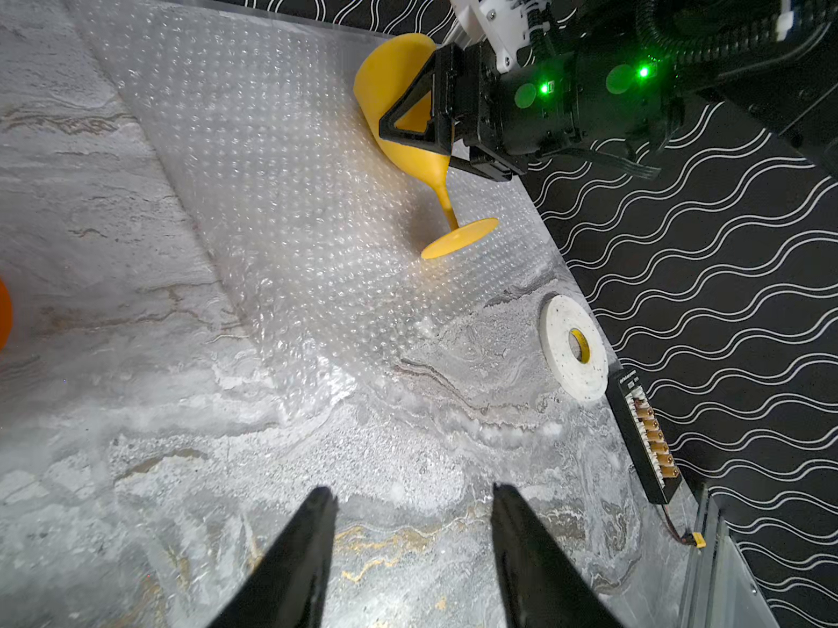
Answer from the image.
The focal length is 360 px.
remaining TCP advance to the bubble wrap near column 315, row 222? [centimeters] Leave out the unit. 22.2
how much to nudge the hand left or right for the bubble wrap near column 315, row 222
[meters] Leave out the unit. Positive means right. -0.082
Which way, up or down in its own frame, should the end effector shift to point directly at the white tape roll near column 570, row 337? down
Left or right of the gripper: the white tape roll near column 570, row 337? right
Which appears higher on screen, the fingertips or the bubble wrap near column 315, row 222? the bubble wrap near column 315, row 222
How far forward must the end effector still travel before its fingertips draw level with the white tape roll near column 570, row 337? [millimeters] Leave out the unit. 333
